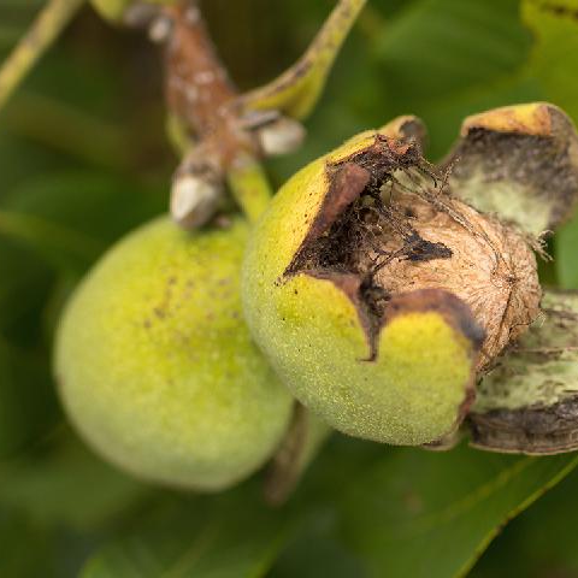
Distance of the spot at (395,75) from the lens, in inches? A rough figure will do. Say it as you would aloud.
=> fifteen inches
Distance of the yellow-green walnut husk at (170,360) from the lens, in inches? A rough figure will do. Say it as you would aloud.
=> twelve inches
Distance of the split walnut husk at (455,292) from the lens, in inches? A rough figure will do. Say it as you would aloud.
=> ten inches
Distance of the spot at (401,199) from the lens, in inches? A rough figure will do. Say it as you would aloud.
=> eleven inches
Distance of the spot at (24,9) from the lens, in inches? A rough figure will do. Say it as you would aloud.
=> eighteen inches
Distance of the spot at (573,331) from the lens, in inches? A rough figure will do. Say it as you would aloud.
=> eleven inches
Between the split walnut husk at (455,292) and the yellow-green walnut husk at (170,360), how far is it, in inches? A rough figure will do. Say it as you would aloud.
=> three inches
